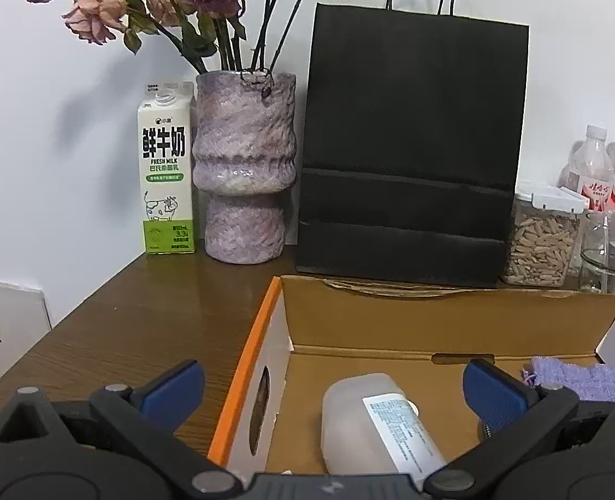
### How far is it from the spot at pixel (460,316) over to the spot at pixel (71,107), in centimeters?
68.9 cm

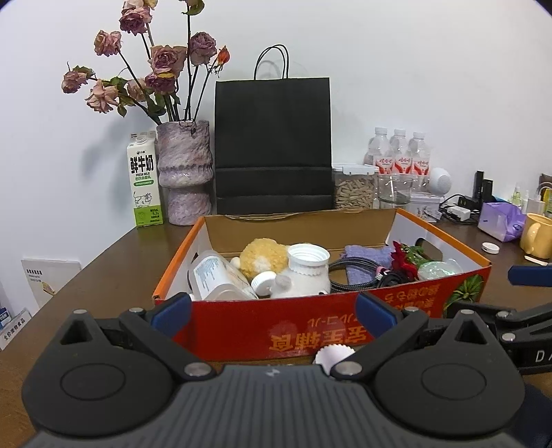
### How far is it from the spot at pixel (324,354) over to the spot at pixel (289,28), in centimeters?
72.4 cm

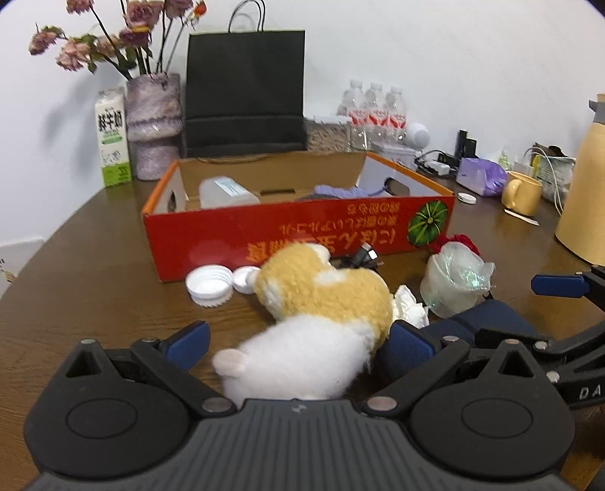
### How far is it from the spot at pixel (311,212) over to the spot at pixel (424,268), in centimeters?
14.0 cm

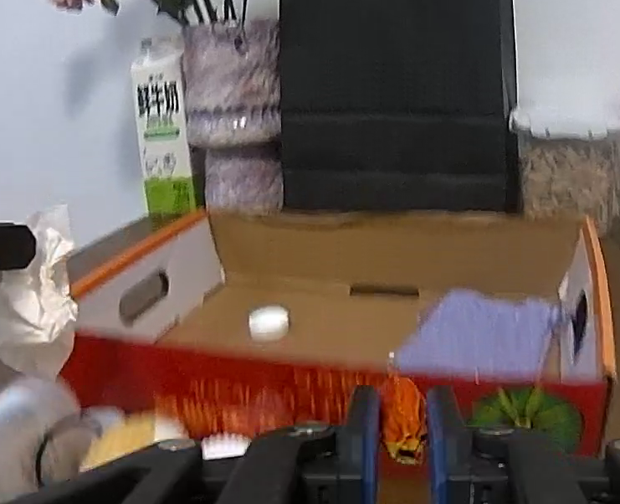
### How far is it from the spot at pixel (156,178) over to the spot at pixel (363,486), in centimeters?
77.4 cm

